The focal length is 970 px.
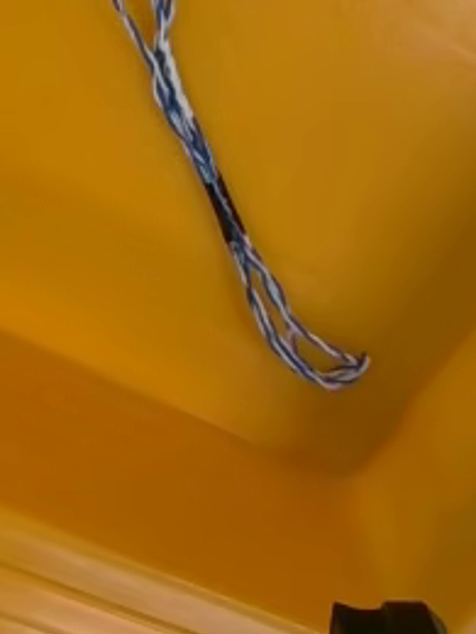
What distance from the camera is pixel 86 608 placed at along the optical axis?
25.1cm

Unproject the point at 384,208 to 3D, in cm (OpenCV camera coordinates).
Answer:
(4.1, -3.1, 28.0)

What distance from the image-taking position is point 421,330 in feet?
0.999

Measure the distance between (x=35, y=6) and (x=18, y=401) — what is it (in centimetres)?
10.6

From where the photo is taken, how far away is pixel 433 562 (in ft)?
0.975

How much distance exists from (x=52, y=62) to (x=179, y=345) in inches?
3.76

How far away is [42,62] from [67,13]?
14mm

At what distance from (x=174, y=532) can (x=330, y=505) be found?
7.1cm

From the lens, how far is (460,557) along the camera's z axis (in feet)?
0.951

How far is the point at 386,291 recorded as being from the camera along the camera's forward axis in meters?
0.295

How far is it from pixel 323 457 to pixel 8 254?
0.124 m

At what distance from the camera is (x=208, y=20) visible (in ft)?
0.787

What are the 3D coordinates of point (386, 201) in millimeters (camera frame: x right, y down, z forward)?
(42, -33, 278)

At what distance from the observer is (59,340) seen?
11.18 inches

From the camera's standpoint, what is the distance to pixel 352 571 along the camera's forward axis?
30.1 cm

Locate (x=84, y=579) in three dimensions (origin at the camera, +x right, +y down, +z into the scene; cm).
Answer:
(-3.8, 6.4, 24.6)

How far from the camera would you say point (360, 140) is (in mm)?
267
